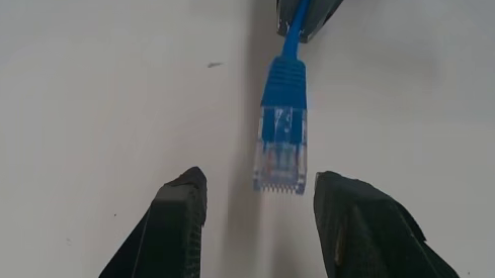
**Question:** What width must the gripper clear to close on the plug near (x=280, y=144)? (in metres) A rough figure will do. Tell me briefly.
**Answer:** Just about 0.01 m.

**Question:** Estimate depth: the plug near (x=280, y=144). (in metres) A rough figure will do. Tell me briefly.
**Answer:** Roughly 0.10 m.

